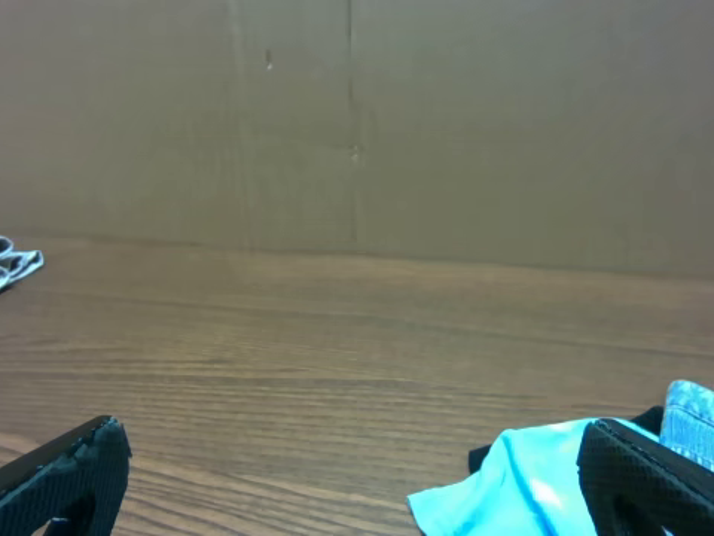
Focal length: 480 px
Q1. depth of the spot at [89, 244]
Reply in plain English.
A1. The spot at [89, 244] lies at roughly 71.5 cm from the camera.

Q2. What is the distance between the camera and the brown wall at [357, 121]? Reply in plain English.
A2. The distance from the camera to the brown wall at [357, 121] is 58.6 cm.

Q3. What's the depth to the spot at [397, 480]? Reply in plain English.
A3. Relative to the camera, the spot at [397, 480] sits at a depth of 31.7 cm.

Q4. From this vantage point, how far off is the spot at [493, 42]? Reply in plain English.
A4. From the look of it, the spot at [493, 42] is 52.2 cm from the camera.

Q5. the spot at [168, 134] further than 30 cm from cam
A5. yes

